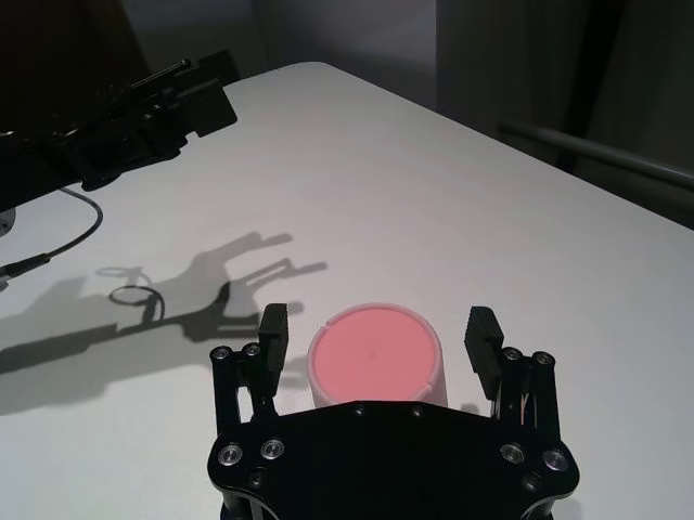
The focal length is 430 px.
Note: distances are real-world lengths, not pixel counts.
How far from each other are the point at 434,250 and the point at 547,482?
0.239m

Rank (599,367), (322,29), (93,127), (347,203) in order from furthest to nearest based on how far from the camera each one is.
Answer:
(322,29) > (347,203) > (599,367) > (93,127)

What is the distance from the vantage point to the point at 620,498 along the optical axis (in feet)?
0.629

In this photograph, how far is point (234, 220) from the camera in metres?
0.390

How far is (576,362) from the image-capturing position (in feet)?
0.799

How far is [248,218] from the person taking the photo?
1.277 ft

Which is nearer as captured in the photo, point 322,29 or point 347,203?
point 347,203

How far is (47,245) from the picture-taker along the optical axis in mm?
400

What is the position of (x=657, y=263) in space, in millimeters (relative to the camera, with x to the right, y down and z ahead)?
(210, -1, 288)

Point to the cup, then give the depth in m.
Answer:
[375, 359], 0.163 m

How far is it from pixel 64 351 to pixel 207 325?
0.103 metres

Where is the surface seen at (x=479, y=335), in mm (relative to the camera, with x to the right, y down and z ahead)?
(50, 27, 164)

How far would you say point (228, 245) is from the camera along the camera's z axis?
0.363m

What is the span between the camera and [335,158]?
0.449m

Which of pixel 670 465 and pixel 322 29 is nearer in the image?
pixel 670 465

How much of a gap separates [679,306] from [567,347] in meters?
0.079

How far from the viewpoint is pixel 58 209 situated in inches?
17.59

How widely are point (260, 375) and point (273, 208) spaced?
0.267 metres
